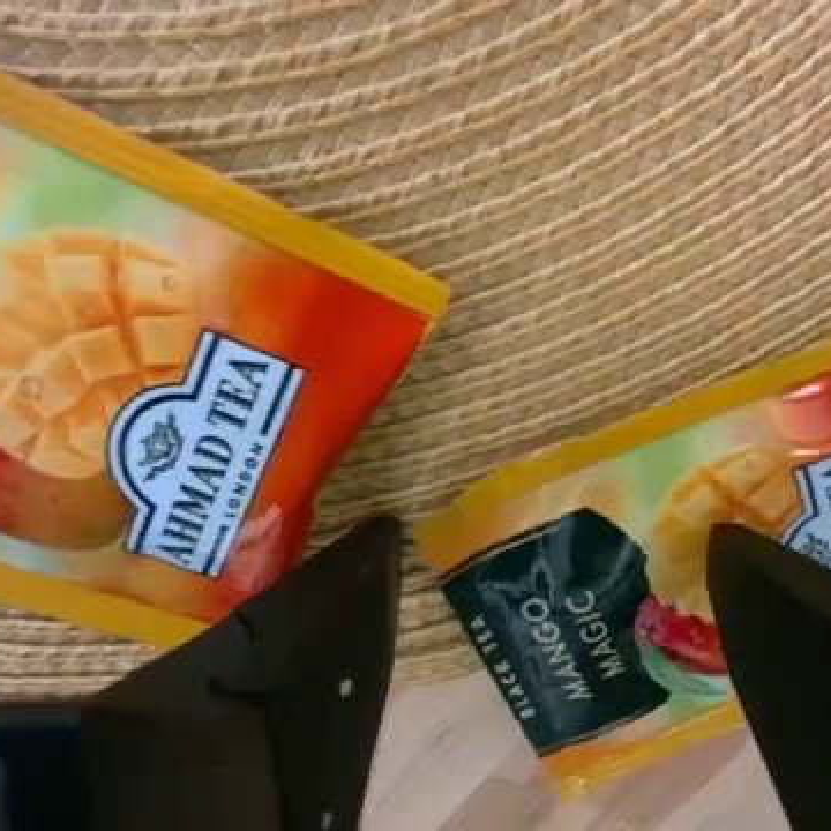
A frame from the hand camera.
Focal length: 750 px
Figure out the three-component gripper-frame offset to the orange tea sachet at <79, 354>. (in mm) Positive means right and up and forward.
[-57, 34, -14]
